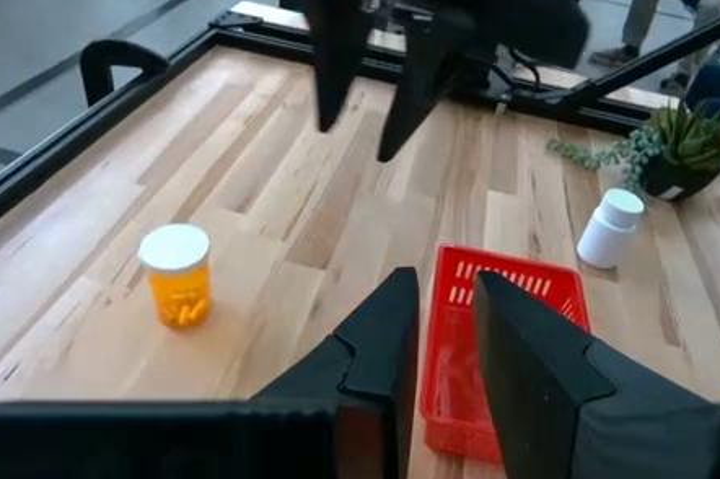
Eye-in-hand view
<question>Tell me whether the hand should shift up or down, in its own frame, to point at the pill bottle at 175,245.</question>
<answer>down</answer>
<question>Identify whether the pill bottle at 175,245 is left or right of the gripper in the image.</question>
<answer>left</answer>
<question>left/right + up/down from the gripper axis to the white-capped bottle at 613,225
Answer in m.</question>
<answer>0.179 to the right and 0.125 down</answer>
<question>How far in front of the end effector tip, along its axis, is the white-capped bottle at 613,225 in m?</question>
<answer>0.350</answer>
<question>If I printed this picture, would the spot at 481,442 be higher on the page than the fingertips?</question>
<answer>no</answer>
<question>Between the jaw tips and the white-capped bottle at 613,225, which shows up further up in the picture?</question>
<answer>the white-capped bottle at 613,225</answer>
